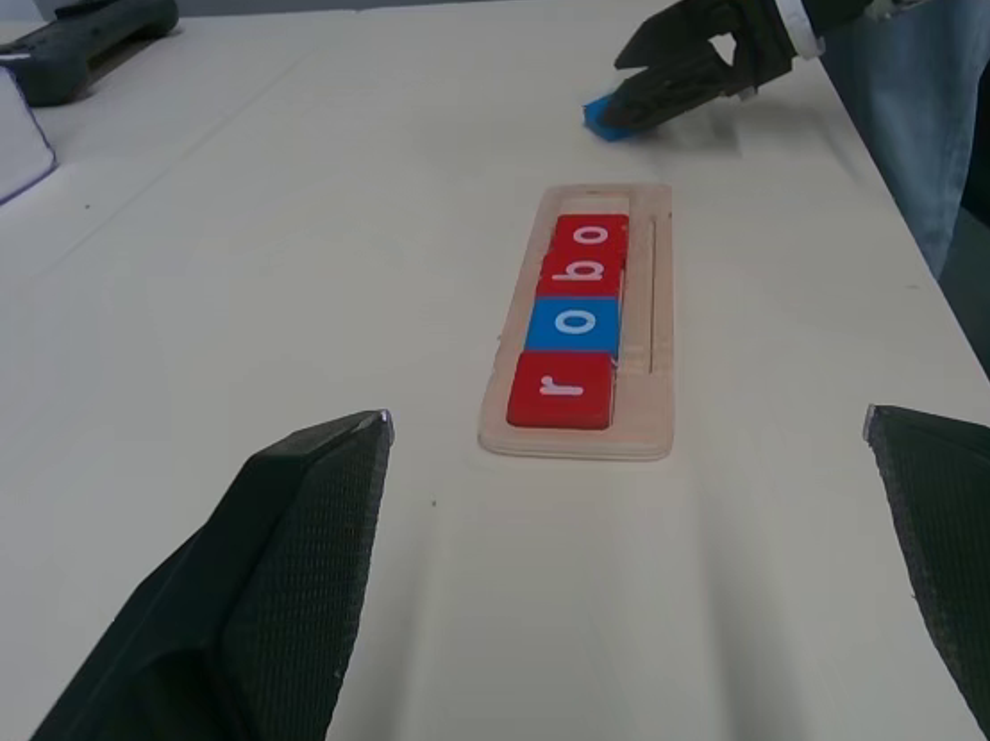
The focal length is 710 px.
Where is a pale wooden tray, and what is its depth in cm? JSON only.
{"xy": [640, 431], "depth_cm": 19.5}
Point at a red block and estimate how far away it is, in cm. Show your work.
Pixel: (562, 390)
Endpoints: (511, 391), (612, 391)
Apparent size = 612 - 511 = 101 px
Physical size ~ 2.9 cm
Depth = focal length * physical size / apparent size = 710 * 2.9 / 101 = 20.4 cm
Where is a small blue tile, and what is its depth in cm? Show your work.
Pixel: (565, 324)
Endpoints: (531, 321), (618, 328)
Apparent size = sqrt((618 - 531)**2 + (328 - 321)**2) = 87 px
Physical size ~ 2.8 cm
Depth = focal length * physical size / apparent size = 710 * 2.8 / 87 = 22.9 cm
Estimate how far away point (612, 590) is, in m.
0.164
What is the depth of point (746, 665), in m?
0.148
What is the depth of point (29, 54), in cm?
44.6
